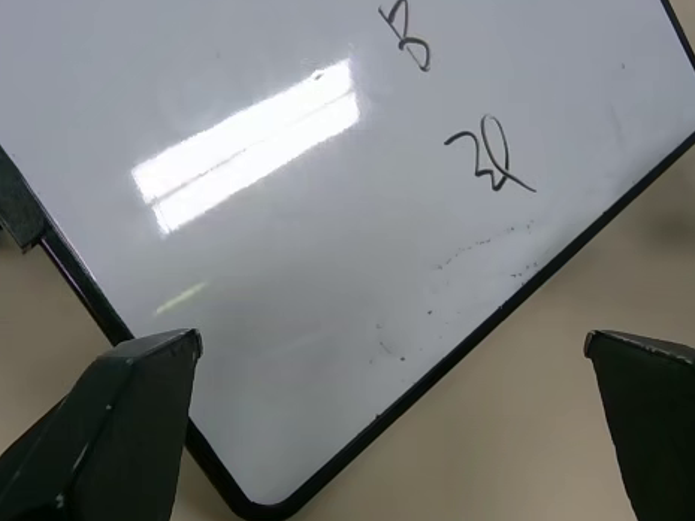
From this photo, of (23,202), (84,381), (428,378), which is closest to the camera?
(84,381)

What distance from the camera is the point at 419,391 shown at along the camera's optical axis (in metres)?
0.17

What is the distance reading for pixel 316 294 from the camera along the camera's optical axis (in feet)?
0.53

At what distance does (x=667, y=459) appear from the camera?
78mm

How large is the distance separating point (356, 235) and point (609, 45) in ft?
0.44

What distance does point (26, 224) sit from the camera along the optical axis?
0.12 meters

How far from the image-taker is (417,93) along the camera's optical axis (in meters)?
0.18

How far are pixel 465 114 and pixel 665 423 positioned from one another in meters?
0.13

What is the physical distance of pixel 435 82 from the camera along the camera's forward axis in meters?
0.19

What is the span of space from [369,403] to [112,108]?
0.10 m

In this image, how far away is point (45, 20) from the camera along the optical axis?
136 mm

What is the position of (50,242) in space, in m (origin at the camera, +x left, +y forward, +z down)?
(0.067, 0.132, -0.004)

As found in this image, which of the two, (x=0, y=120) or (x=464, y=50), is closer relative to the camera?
(x=0, y=120)

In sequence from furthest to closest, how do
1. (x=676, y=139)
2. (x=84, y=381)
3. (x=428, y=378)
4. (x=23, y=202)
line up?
1. (x=676, y=139)
2. (x=428, y=378)
3. (x=23, y=202)
4. (x=84, y=381)

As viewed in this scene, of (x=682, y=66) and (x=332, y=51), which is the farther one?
(x=682, y=66)

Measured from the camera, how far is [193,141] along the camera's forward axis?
0.490ft

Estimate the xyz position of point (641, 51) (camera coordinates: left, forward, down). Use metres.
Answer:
(-0.116, 0.235, -0.082)

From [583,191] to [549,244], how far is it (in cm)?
2.6

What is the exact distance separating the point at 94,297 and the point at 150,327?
1.4cm

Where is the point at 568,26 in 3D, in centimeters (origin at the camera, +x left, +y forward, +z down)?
(-8.0, 21.8, -8.5)

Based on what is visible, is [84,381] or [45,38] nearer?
[84,381]

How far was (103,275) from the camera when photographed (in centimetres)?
13.6

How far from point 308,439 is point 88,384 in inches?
3.60
